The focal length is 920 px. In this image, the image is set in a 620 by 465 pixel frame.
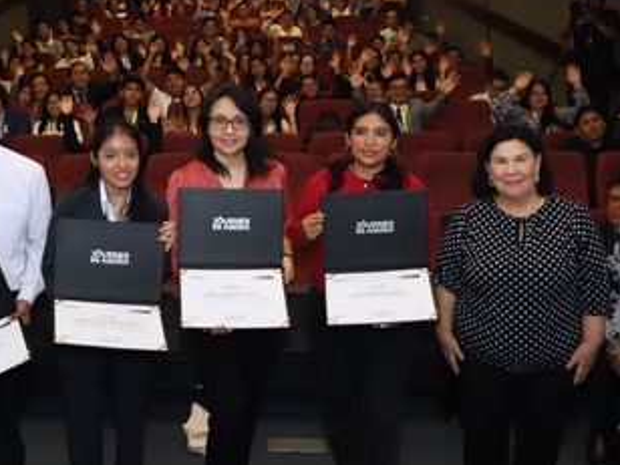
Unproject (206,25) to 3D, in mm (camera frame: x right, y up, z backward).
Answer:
(-1551, 3103, -13611)

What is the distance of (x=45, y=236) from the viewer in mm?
2784

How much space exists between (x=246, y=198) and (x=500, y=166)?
2.42 ft

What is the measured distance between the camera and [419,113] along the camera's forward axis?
7.66 m

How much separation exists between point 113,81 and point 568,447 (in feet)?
19.3

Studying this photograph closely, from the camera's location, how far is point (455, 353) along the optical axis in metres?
2.92

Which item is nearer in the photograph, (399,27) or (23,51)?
(23,51)

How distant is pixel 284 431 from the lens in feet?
13.1

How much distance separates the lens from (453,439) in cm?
400

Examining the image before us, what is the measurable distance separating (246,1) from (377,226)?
559 inches

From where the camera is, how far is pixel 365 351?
2910 mm

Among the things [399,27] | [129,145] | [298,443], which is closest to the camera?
[129,145]

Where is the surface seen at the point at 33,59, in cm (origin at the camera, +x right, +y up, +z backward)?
(-342, 215, -1106)

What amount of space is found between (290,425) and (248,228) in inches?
65.0

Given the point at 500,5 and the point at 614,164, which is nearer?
the point at 614,164

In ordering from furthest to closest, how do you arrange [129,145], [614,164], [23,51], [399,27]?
[399,27] > [23,51] > [614,164] > [129,145]

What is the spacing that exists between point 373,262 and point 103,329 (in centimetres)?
82

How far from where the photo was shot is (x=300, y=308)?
4.03 meters

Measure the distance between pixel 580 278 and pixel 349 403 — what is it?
0.81 m

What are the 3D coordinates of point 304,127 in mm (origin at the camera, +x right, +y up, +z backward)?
(-47, 861, -7585)

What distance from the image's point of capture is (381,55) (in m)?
10.7

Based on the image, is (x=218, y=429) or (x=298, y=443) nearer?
(x=218, y=429)

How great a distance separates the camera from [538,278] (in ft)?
8.94
